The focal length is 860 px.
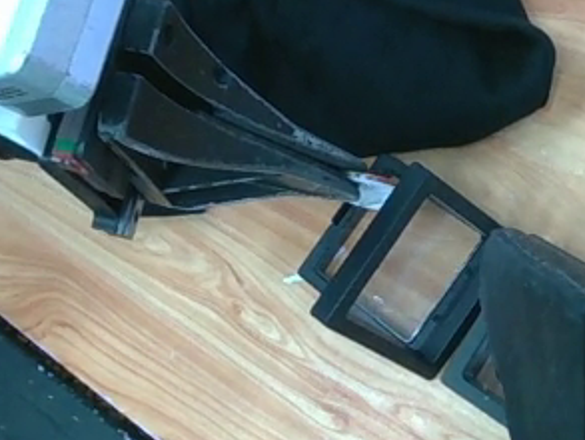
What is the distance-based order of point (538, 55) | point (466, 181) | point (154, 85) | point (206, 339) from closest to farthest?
point (154, 85) → point (538, 55) → point (466, 181) → point (206, 339)

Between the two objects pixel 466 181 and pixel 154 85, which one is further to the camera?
pixel 466 181

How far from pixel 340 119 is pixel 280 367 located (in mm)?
117

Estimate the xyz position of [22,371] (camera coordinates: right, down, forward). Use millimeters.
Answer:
(-147, 81, 470)

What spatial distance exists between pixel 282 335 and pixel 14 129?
0.19 meters

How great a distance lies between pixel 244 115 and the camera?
0.31 m

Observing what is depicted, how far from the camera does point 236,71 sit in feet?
1.39

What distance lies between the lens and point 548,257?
0.12m

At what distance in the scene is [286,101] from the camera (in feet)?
1.36

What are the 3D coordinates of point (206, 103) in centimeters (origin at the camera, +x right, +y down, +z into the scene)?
(-3.1, -4.2, 30.2)

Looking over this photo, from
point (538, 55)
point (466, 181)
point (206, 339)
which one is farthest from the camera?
point (206, 339)

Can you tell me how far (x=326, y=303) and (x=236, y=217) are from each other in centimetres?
12.2

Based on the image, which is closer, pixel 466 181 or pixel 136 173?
pixel 136 173

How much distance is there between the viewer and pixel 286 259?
41.5 cm

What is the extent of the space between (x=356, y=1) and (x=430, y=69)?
50 millimetres

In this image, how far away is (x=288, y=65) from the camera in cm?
40.8

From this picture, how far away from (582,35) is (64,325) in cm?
29.9

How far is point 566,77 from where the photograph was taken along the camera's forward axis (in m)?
0.38

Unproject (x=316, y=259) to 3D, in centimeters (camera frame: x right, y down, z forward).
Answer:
(1.0, 1.7, 39.5)

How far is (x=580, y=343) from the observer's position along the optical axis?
10.5 cm

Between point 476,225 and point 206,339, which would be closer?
point 476,225

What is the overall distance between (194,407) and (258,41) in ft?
0.59

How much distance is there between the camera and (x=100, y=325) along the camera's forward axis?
454mm
